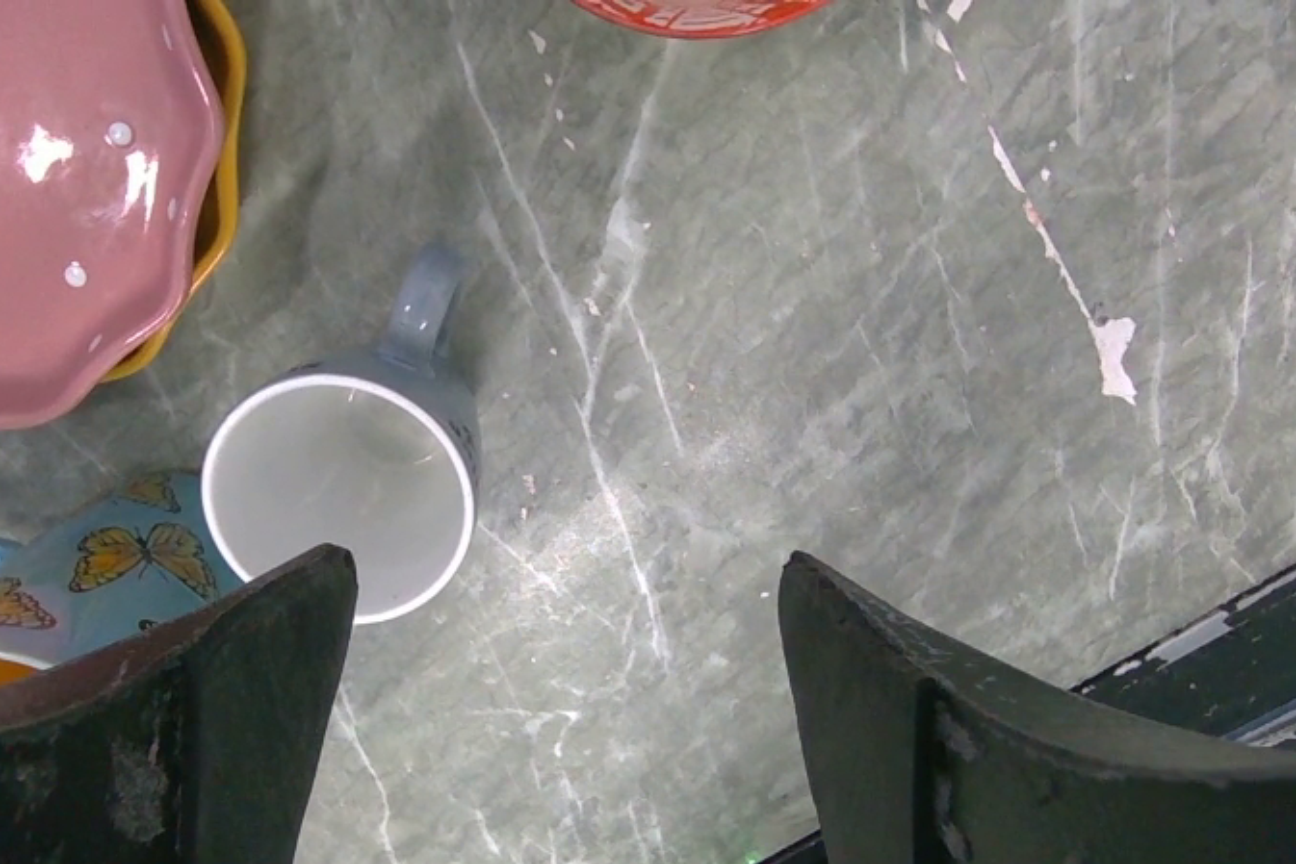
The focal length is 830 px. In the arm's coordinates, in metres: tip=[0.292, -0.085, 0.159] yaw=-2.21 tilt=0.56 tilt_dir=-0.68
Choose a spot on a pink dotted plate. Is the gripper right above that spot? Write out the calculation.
Pink dotted plate: at (6, 126)
Where the gripper would land: (571, 379)
Error right in the picture ≈ -0.159 m
Error up in the picture ≈ 0.080 m
Picture right, in the arm's axes = (cos(yaw), sin(yaw)) = (cos(-2.21), sin(-2.21)) = (-0.597, -0.803)
Picture up, in the arm's axes = (-sin(yaw), cos(yaw)) = (0.803, -0.597)
Move = error right × picture right + error up × picture up = -0.159 × (-0.597, -0.803) + 0.080 × (0.803, -0.597) = (0.159, 0.080) m
Target = tip + move = (0.292, -0.085) + (0.159, 0.080) = (0.451, -0.005) m
Distance to move = √(0.159² + 0.080²) = 0.178 m
Lined up (within 0.02 m)? 0.178 ≥ 0.02, so no
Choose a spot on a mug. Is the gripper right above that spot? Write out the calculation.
Mug: at (301, 495)
Where the gripper would land: (571, 379)
Error right in the picture ≈ -0.079 m
Error up in the picture ≈ -0.023 m
Picture right, in the arm's axes = (cos(yaw), sin(yaw)) = (cos(-2.21), sin(-2.21)) = (-0.597, -0.803)
Picture up, in the arm's axes = (-sin(yaw), cos(yaw)) = (0.803, -0.597)
Move = error right × picture right + error up × picture up = -0.079 × (-0.597, -0.803) + (-0.023) × (0.803, -0.597) = (0.029, 0.077) m
Target = tip + move = (0.292, -0.085) + (0.029, 0.077) = (0.321, -0.008) m
Distance to move = √(0.029² + 0.077²) = 0.082 m
Lined up (within 0.02 m)? 0.082 ≥ 0.02, so no
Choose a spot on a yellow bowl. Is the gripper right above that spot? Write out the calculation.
Yellow bowl: at (222, 43)
Where the gripper would land: (571, 379)
Error right in the picture ≈ -0.097 m
Error up in the picture ≈ 0.101 m
Picture right, in the arm's axes = (cos(yaw), sin(yaw)) = (cos(-2.21), sin(-2.21)) = (-0.597, -0.803)
Picture up, in the arm's axes = (-sin(yaw), cos(yaw)) = (0.803, -0.597)
Move = error right × picture right + error up × picture up = -0.097 × (-0.597, -0.803) + 0.101 × (0.803, -0.597) = (0.139, 0.018) m
Target = tip + move = (0.292, -0.085) + (0.139, 0.018) = (0.431, -0.067) m
Distance to move = √(0.139² + 0.018²) = 0.140 m
Lined up (within 0.02 m)? 0.140 ≥ 0.02, so no
